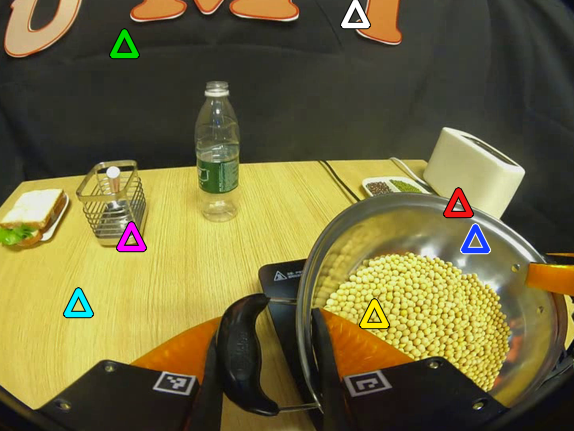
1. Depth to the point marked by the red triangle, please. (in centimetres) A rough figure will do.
About 24 cm from the camera.
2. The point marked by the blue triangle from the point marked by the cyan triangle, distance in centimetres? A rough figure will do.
About 49 cm apart.
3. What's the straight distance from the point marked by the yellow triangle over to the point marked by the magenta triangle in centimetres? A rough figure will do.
Straight line: 33 cm.
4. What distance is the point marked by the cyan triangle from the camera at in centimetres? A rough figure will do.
About 23 cm from the camera.
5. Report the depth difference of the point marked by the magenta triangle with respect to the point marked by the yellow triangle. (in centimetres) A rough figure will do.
Roughly 12 cm.
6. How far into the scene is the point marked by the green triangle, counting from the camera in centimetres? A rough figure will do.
34 cm or so.
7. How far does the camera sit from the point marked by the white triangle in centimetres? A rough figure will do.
About 41 cm.
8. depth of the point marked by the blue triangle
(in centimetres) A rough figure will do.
It's about 23 cm away.
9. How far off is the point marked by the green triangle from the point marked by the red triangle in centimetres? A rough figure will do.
Around 69 cm.
